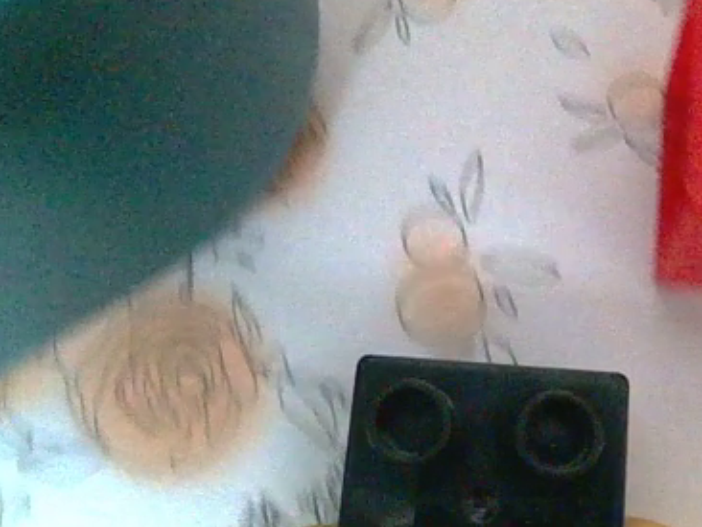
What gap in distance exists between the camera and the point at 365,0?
12.6 centimetres

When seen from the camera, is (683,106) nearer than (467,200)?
Yes

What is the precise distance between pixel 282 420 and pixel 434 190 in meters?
0.04

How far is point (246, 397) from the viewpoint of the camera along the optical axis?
112 mm

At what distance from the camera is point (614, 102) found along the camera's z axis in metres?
0.11

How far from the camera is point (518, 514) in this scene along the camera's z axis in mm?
77

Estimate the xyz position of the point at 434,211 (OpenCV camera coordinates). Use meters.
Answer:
(0.013, -0.008, 0.112)

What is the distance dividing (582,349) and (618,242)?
0.02m

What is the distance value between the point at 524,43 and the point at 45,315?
3.11 inches

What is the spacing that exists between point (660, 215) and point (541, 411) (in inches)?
1.48

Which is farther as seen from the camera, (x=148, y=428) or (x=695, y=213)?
(x=148, y=428)

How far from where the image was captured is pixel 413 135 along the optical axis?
11.7cm

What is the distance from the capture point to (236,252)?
0.12 m

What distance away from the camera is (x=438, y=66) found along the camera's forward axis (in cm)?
11.9

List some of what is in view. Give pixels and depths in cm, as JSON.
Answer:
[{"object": "black four-stud brick", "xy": [480, 506], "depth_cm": 7.9}]

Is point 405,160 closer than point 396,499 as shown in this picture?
No

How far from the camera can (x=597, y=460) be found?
76 mm

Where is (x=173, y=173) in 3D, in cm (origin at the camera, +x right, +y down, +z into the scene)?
(-2.0, -1.0, 9.0)
